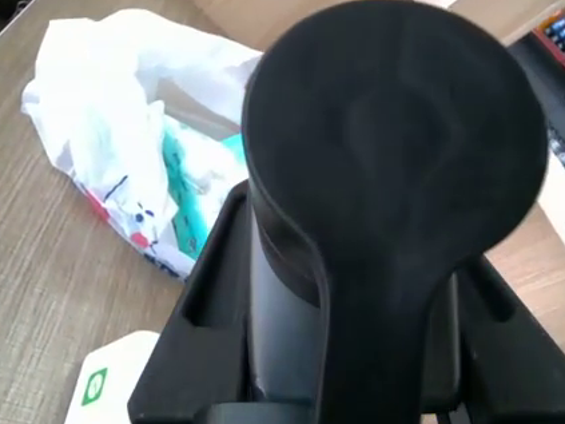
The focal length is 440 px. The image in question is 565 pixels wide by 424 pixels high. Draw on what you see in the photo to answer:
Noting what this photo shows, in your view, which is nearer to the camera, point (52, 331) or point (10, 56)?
point (52, 331)

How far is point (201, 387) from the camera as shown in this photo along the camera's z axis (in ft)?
0.24

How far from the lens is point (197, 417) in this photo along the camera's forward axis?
0.07 m

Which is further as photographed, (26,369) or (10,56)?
(10,56)

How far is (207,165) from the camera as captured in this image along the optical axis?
0.38m

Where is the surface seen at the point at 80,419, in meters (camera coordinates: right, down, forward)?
(-0.102, 0.105, 0.220)

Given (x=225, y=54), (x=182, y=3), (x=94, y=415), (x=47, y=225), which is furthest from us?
(x=182, y=3)

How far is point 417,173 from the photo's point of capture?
54 millimetres

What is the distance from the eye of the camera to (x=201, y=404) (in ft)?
0.23

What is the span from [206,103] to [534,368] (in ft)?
1.41

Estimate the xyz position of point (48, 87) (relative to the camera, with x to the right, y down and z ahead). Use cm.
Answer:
(-17.3, -9.3, 32.4)

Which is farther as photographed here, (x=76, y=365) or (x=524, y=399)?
(x=76, y=365)

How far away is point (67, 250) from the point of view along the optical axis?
294 mm

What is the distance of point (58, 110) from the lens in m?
0.32

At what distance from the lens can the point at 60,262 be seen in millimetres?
287

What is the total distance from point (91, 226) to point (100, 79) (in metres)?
0.11

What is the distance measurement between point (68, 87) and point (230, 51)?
20.6cm

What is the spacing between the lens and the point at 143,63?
37.4cm

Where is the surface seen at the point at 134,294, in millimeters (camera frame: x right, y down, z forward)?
(-107, 60, 317)

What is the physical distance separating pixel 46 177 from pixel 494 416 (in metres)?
0.32

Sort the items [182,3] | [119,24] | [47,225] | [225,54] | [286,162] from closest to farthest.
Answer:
[286,162], [47,225], [119,24], [225,54], [182,3]

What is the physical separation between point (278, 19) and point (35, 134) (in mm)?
447

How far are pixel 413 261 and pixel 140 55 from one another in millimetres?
372
